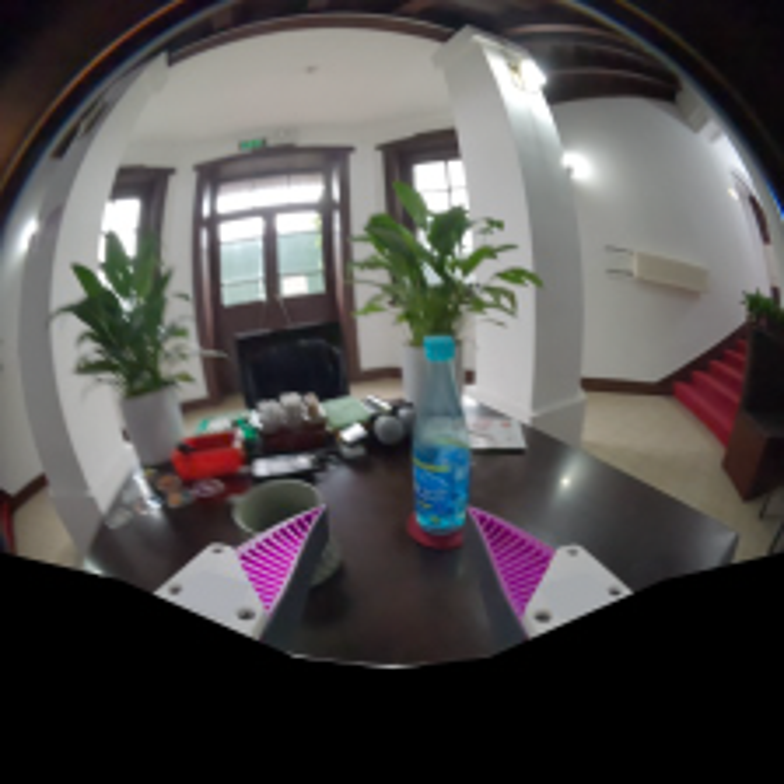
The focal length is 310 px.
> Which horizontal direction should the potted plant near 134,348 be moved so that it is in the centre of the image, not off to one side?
right
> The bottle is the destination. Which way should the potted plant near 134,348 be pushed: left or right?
right
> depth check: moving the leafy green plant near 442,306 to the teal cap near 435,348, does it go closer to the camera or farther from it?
closer
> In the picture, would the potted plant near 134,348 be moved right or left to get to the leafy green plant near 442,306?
right
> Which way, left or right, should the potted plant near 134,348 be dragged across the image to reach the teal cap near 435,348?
right
